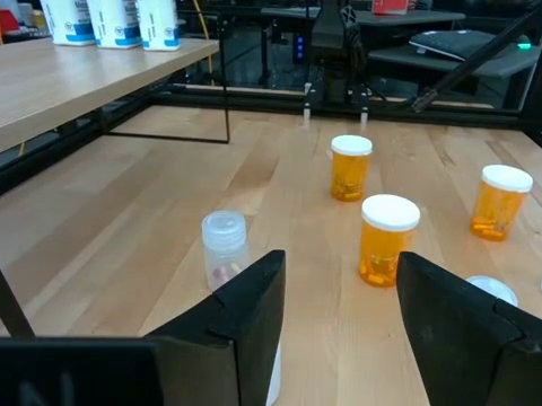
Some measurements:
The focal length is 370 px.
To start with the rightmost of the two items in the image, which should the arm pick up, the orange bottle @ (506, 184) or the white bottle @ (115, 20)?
The orange bottle.

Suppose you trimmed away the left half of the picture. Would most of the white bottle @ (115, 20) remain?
No.

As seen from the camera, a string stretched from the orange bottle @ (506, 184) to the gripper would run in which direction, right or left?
Left.

